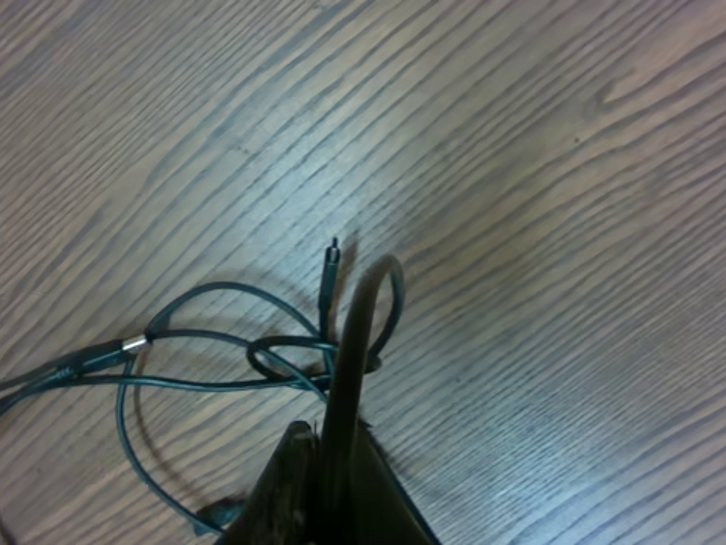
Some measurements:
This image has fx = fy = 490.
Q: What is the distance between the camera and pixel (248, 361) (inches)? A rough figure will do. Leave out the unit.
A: 11
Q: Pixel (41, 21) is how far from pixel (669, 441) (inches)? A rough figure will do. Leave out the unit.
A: 16
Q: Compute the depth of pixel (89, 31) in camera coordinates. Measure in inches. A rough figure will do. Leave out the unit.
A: 10
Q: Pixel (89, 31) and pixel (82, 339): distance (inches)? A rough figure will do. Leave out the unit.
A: 7
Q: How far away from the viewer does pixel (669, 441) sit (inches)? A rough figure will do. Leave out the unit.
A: 11
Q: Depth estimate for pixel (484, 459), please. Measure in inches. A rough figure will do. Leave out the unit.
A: 11
